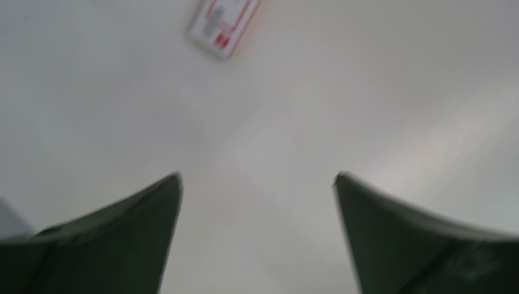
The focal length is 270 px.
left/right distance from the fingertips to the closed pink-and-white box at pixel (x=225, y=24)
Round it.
1 inch to the left.
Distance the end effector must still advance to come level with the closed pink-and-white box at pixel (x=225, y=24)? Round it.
6 inches.
